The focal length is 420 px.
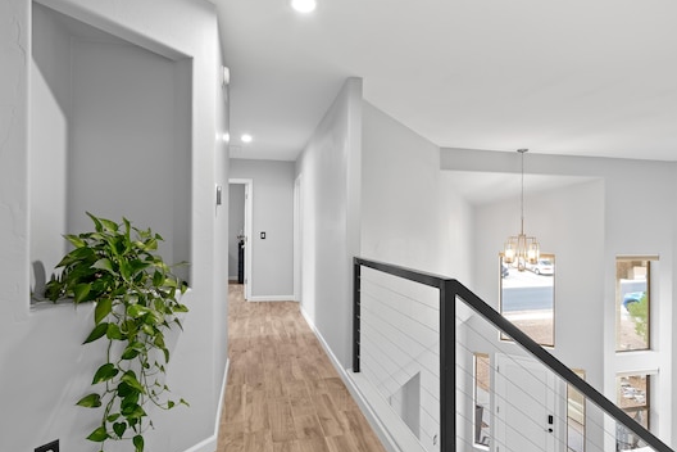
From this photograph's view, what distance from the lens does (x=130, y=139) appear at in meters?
2.03

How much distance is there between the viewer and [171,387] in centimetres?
190

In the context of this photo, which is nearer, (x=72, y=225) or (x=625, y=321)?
(x=72, y=225)

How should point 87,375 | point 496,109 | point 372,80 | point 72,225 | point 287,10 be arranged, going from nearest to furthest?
point 87,375
point 72,225
point 287,10
point 372,80
point 496,109

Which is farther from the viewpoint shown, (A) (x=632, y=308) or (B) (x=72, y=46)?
(A) (x=632, y=308)

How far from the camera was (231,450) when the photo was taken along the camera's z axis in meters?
2.14

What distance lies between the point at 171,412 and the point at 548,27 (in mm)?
2836

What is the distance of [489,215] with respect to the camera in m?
6.55

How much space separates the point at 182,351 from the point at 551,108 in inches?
144

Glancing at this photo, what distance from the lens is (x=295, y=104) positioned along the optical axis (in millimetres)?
3993

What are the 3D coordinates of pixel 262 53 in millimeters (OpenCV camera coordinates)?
(-528, -1195, 2885)

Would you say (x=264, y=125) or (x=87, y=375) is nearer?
(x=87, y=375)

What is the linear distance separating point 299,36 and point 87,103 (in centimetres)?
130

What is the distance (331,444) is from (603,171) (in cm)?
542

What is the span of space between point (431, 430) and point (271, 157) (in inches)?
175

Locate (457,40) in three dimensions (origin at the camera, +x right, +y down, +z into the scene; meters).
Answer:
(0.74, -1.15, 2.59)

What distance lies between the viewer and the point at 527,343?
1572mm

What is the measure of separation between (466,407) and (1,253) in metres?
6.42

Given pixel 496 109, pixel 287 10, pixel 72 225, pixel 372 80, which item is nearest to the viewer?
pixel 72 225

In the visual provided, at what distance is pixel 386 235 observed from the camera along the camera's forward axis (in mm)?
3892

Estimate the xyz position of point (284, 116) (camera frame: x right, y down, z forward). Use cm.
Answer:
(-57, -116, 439)

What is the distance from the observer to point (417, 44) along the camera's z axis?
2.66 m

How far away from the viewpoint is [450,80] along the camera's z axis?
3.23 m
